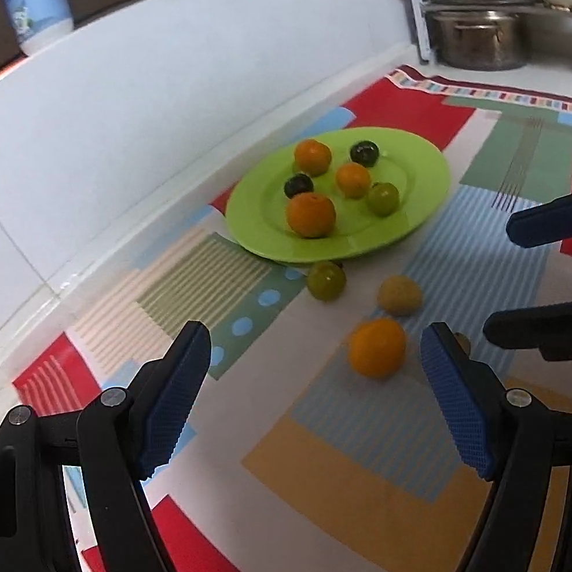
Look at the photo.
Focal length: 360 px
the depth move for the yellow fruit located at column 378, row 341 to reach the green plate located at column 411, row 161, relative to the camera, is farther
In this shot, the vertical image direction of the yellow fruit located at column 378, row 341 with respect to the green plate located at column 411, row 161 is down.
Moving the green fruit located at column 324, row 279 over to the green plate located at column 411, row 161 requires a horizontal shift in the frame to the right.
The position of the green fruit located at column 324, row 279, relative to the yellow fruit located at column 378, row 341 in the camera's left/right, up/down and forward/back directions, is 3 cm left, 3 cm up and 6 cm forward.
